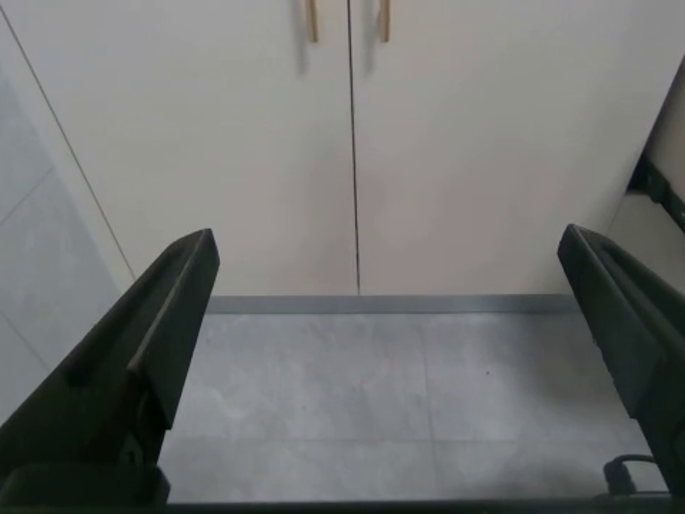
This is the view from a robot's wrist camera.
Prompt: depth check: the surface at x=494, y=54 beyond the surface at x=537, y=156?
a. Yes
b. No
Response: b

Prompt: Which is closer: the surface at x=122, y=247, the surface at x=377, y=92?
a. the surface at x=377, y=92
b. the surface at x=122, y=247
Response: a

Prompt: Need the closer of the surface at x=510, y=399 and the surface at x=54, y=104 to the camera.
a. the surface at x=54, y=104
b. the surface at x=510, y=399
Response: a

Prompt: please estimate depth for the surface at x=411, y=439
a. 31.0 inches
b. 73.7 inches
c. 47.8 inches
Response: a

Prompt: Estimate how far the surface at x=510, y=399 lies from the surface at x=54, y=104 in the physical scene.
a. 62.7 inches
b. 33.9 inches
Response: b

